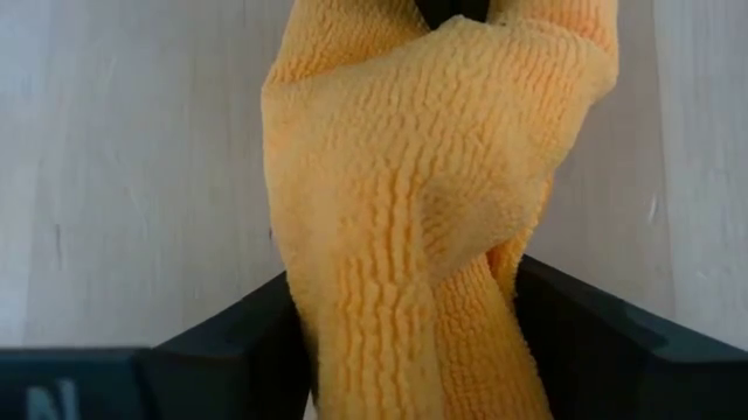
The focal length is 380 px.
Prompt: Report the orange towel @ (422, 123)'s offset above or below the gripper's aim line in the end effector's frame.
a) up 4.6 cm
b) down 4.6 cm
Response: a

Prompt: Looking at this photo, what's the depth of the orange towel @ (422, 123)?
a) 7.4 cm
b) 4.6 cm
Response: a

